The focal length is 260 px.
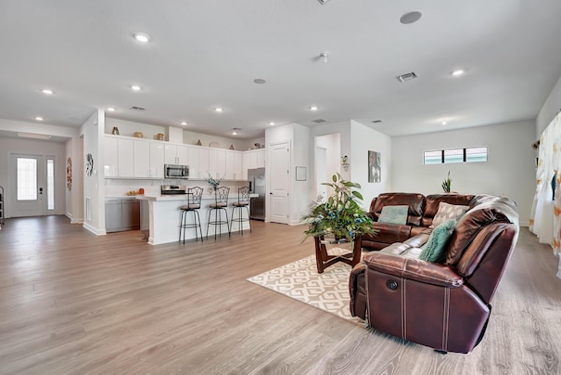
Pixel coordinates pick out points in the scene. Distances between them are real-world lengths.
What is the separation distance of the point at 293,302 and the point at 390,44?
309 cm

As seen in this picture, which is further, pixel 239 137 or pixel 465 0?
pixel 239 137

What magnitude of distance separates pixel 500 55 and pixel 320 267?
358 cm

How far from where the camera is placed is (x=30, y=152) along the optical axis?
28.6 feet

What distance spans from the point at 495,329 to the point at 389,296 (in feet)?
3.12

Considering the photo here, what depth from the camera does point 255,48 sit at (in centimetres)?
319

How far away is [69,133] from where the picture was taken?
7.48 meters

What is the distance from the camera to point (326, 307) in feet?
7.60

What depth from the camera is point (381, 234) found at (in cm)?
400

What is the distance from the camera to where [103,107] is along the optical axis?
5583mm

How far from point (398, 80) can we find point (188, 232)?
4665 mm

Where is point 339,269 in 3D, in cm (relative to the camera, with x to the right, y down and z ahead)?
(77, 106, 335)

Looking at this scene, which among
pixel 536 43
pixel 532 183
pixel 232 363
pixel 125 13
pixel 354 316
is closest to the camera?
pixel 232 363

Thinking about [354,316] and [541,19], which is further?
[541,19]

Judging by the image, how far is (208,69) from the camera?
374 cm

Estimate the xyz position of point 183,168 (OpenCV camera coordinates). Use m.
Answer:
(-2.76, -0.53, 7.35)

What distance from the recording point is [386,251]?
7.08 ft

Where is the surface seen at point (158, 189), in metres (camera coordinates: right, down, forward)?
(-3.41, 0.07, 7.21)

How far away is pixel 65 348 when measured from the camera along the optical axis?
1716 millimetres

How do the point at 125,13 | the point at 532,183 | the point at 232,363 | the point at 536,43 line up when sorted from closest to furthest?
the point at 232,363
the point at 125,13
the point at 536,43
the point at 532,183

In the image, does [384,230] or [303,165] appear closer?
[384,230]

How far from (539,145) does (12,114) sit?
12159 millimetres

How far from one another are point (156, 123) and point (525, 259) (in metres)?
8.24
